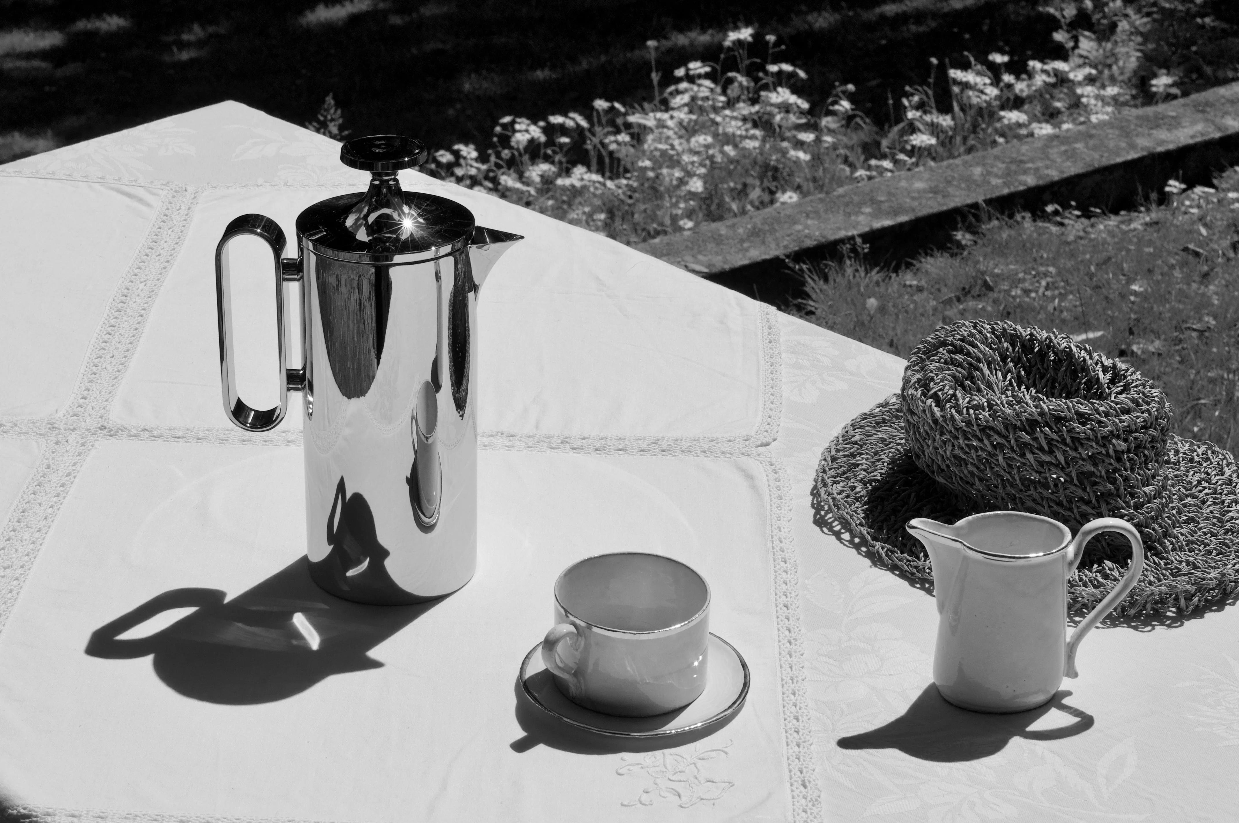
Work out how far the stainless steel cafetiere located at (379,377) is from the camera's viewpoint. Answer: 1128 mm
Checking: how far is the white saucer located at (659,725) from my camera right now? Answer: 1091 mm
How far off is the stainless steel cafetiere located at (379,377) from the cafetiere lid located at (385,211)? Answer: 95 mm
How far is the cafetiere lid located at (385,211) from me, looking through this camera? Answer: 1105 mm
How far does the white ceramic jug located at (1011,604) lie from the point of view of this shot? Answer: 1072 mm
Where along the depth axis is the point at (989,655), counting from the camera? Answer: 1096 mm
